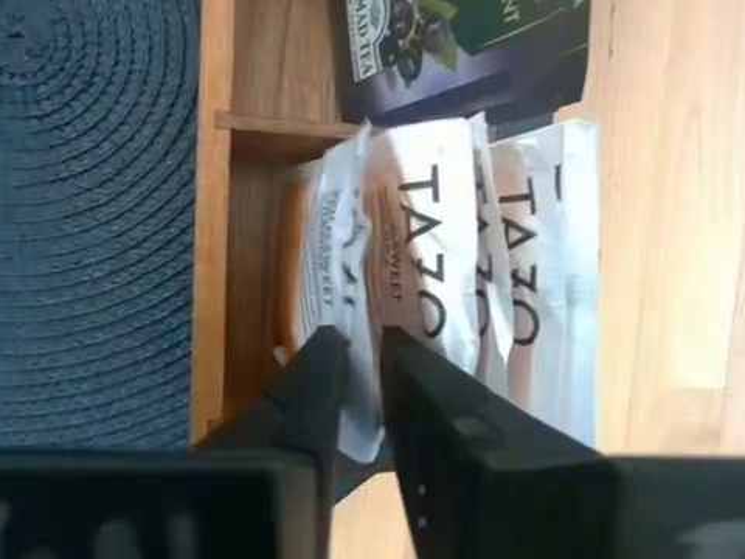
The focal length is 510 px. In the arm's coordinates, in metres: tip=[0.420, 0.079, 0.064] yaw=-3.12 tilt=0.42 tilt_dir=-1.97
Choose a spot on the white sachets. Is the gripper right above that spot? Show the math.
White sachets: at (495, 247)
Going straight down, the gripper lands at: (359, 362)
Error right in the picture: about 0.028 m
Error up in the picture: about 0.024 m
Picture right, in the arm's axes = (cos(yaw), sin(yaw)) = (cos(-3.12), sin(-3.12)) = (-1.000, -0.022)
Picture up, in the arm's axes = (-sin(yaw), cos(yaw)) = (0.022, -1.000)
Move = error right * picture right + error up * picture up = 0.028 * (-1.000, -0.022) + 0.024 * (0.022, -1.000) = (-0.027, -0.025) m
Target = tip + move = (0.420, 0.079) + (-0.027, -0.025) = (0.393, 0.054) m
Length of the move = sqrt((-0.027)^2 + (-0.025)^2) = 0.037 m
Lined up (within 0.02 m)? 0.037 >= 0.02, so no
